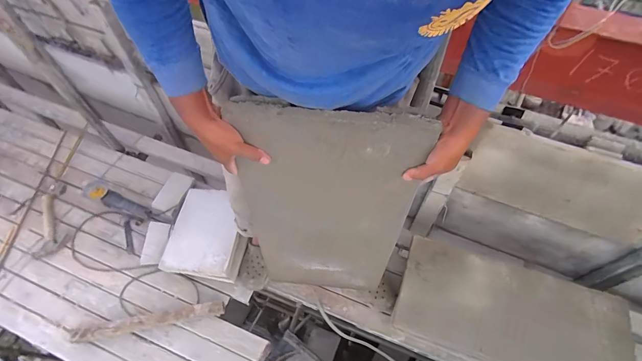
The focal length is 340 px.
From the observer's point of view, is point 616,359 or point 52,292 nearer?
point 616,359

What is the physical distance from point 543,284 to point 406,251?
519 mm

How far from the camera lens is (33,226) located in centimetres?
146.8

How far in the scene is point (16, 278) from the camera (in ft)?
4.348

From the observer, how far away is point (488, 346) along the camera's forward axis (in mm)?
1219

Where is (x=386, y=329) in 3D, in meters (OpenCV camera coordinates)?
(0.234, 0.536, 1.216)

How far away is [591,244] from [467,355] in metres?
0.647

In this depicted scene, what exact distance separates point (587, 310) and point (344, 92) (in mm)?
1279

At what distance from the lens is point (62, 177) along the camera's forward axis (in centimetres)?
159.6

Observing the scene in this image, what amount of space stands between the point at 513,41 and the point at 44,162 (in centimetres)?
204.0

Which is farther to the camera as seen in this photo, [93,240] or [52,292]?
[93,240]

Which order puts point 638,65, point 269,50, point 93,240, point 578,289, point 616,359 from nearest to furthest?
point 269,50
point 638,65
point 616,359
point 578,289
point 93,240

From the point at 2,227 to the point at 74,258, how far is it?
0.434 meters

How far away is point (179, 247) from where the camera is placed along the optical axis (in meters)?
1.312

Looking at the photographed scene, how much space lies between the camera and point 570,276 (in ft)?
4.957

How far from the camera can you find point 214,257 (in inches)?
49.26

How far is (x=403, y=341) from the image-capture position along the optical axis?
47.21 inches

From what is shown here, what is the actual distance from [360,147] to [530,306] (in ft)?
3.606

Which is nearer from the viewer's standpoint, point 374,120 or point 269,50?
point 269,50

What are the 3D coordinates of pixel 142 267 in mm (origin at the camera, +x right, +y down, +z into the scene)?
(-722, 351, 1371)

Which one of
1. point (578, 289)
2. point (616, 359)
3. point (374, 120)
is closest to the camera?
point (374, 120)

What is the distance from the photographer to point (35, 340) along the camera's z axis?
1.209 metres

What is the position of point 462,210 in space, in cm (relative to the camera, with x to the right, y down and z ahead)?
(59.2, 12.7, 141.1)
